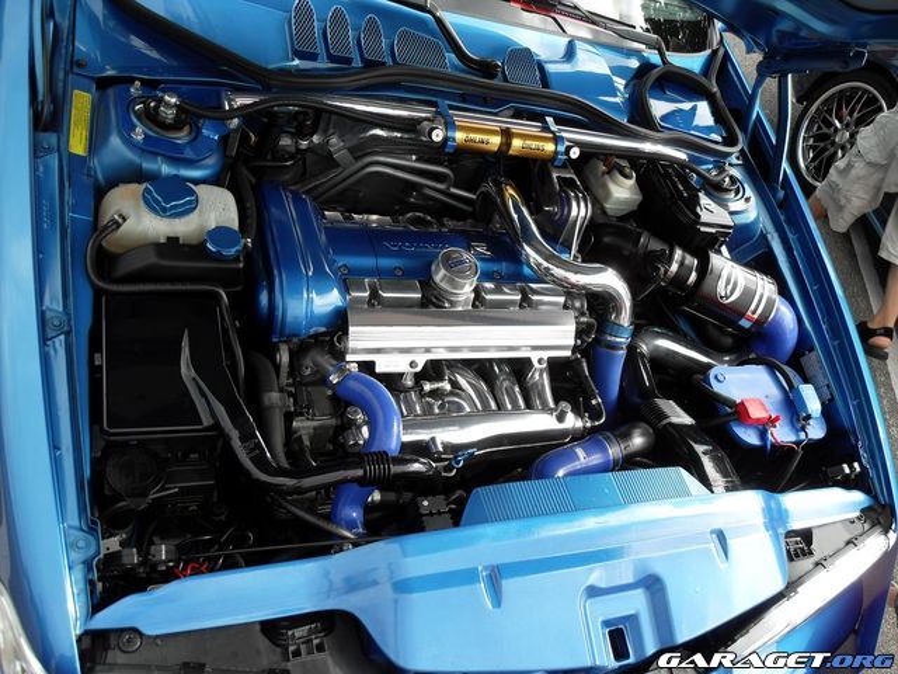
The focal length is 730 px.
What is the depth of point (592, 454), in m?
1.32
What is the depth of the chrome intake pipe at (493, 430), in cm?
129.9
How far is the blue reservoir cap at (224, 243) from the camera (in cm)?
114.1
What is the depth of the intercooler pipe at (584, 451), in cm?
135.6
